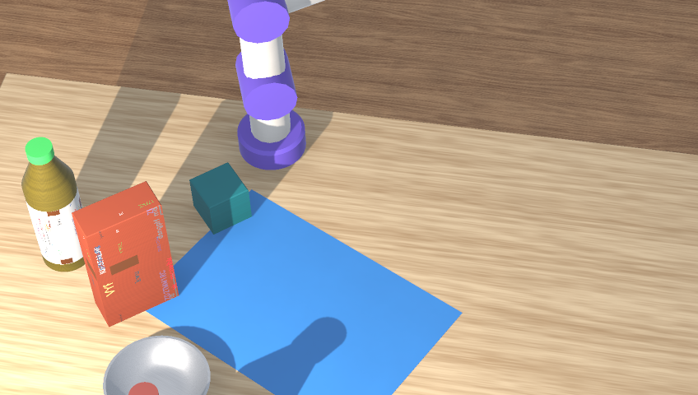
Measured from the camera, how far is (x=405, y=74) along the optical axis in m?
3.039

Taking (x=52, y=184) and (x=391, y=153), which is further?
(x=391, y=153)

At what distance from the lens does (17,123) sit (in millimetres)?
2029

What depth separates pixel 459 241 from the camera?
1887mm

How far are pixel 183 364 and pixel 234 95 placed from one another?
4.262 ft

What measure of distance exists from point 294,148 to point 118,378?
37.3 centimetres

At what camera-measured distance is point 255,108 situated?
1.880 metres

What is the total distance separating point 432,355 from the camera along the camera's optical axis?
5.858ft

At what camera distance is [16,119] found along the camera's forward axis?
6.670 feet

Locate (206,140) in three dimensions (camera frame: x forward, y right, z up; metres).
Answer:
(2.001, -0.180, 0.072)

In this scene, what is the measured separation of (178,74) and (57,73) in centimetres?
23.6

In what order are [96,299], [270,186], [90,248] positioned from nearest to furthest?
[90,248] → [96,299] → [270,186]

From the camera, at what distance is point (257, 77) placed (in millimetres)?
1861

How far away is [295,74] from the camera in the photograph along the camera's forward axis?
3.048m

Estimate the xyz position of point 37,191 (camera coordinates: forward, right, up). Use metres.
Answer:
(1.769, -0.348, 0.007)

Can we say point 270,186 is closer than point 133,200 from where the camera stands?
No

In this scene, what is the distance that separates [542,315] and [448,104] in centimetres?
121.3
